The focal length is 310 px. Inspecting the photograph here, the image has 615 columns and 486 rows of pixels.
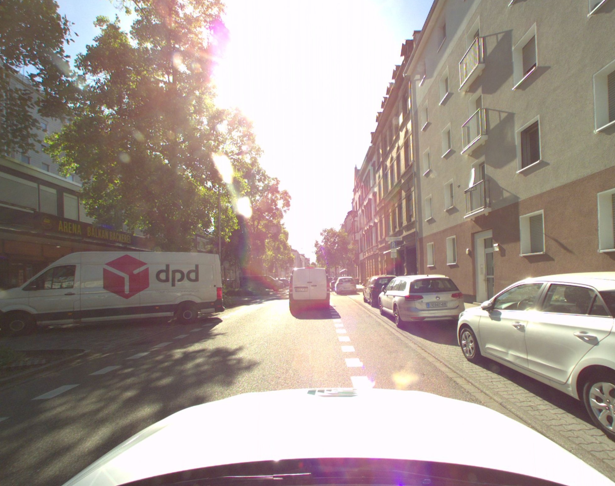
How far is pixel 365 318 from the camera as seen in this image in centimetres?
1026

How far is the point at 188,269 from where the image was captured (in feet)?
36.8

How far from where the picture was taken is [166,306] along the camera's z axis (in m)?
10.7

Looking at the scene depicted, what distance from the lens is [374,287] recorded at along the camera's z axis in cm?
1435

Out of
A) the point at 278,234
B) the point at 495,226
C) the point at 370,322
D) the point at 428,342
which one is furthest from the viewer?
the point at 278,234

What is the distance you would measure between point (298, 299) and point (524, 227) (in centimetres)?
880

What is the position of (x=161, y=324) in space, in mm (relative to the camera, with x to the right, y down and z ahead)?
(-5081, 2853, 10931)

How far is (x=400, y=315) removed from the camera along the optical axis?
324 inches

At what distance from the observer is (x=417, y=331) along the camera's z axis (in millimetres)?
7664

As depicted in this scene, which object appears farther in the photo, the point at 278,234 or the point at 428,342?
the point at 278,234

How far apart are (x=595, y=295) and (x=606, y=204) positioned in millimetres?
6227

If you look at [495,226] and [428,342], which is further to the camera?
[495,226]

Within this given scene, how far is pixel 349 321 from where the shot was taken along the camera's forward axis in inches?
380

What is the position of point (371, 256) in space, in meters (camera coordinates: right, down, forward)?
(8.36, 1.83, 38.99)

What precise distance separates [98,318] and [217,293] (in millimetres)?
3627

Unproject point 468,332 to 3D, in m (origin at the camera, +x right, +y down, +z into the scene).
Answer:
(2.80, 1.52, 4.98)

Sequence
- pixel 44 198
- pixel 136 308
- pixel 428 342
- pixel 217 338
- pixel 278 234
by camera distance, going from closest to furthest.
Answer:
pixel 428 342, pixel 217 338, pixel 136 308, pixel 44 198, pixel 278 234

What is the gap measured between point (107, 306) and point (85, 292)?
73 centimetres

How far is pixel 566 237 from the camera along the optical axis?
7957 millimetres

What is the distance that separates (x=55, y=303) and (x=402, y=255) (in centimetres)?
2089

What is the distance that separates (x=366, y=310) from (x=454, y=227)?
6.31 metres

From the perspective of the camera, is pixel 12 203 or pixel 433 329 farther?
pixel 12 203

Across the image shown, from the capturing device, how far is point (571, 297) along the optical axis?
333 cm
